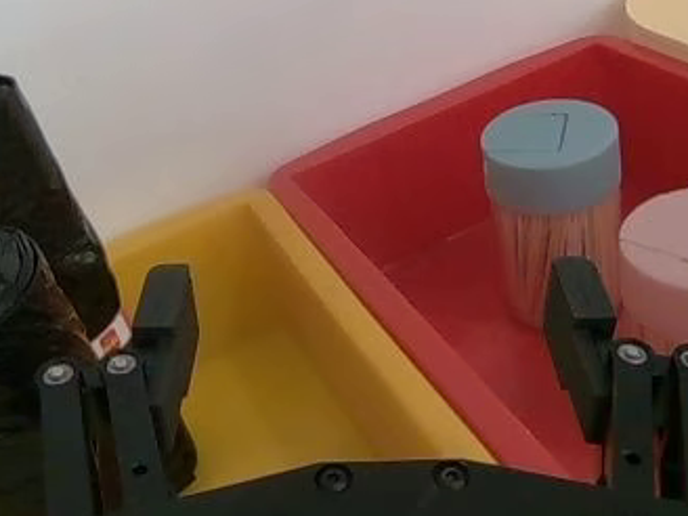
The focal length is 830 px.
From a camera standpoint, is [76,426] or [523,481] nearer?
[523,481]

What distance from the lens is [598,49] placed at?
394mm

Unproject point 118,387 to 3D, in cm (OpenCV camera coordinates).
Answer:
(-3.9, 2.2, 14.5)

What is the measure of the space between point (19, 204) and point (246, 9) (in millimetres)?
133

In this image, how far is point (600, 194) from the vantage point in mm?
299

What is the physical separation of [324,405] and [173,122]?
128 mm

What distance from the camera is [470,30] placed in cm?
37.9

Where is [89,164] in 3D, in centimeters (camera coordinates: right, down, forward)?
(-9.9, -3.7, 32.0)

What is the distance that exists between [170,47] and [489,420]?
0.610ft

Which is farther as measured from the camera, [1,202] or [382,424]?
[382,424]

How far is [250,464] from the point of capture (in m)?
0.32

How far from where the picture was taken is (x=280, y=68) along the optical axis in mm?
339

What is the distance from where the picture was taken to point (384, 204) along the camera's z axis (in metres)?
0.38

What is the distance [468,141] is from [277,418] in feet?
0.51

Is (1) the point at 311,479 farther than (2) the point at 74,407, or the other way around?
(2) the point at 74,407

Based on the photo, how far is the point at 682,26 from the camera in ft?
1.42

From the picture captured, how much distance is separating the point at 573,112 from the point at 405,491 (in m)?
0.23

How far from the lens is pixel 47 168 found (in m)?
0.24

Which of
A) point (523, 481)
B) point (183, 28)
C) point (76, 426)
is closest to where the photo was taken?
point (523, 481)

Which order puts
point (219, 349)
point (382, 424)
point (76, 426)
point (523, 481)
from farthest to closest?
point (219, 349), point (382, 424), point (76, 426), point (523, 481)

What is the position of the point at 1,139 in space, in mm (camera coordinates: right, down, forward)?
(-94, -33, 225)

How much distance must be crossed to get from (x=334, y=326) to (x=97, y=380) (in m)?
0.14

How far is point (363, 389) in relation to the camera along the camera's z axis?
27.7cm
